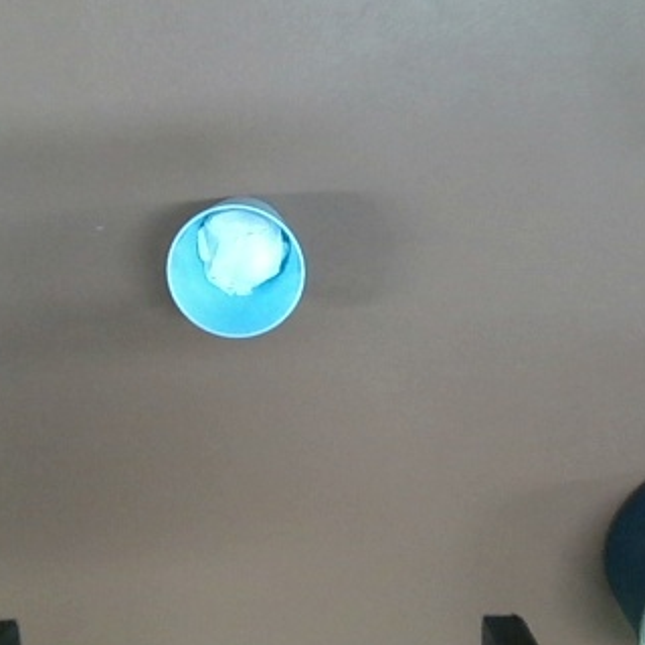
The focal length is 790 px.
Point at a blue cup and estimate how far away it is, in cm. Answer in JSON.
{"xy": [235, 318], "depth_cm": 49.1}
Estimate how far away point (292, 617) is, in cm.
61.9
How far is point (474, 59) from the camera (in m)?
0.472
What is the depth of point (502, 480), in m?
0.576
